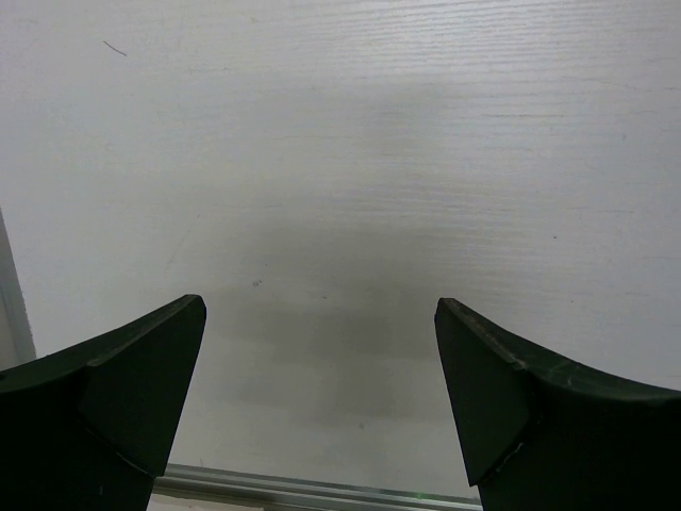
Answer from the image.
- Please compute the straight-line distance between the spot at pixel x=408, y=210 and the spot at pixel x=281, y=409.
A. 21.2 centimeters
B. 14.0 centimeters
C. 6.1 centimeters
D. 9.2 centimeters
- B. 14.0 centimeters
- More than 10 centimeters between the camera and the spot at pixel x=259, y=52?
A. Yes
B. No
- A. Yes
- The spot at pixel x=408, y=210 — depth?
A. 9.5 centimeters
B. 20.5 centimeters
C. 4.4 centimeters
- B. 20.5 centimeters
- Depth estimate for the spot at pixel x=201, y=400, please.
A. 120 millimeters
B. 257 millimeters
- B. 257 millimeters
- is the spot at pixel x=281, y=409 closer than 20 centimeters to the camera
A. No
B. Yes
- A. No
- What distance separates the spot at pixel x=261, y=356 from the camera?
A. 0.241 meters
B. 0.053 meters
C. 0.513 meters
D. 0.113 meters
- A. 0.241 meters
